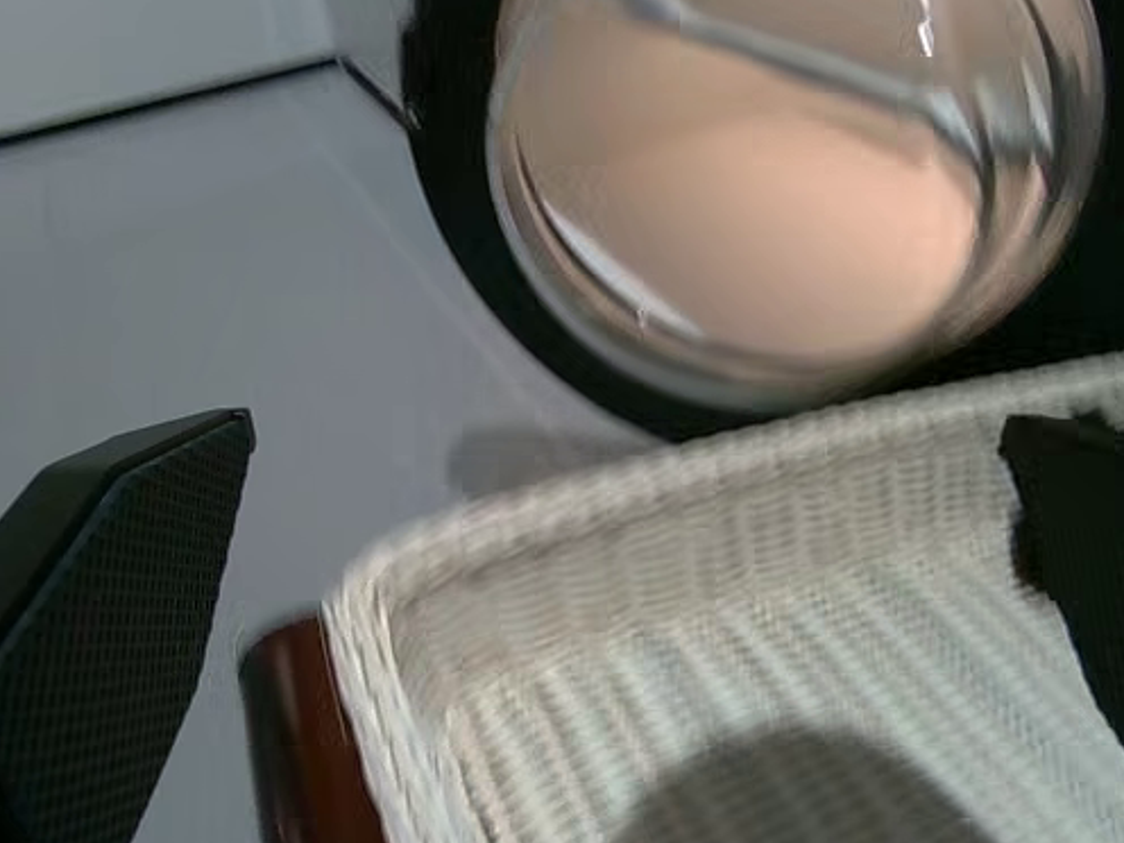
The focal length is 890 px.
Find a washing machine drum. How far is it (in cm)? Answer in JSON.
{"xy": [753, 69], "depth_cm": 38.9}
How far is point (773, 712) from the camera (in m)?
0.30
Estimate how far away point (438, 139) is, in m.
0.51
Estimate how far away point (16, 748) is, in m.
0.06
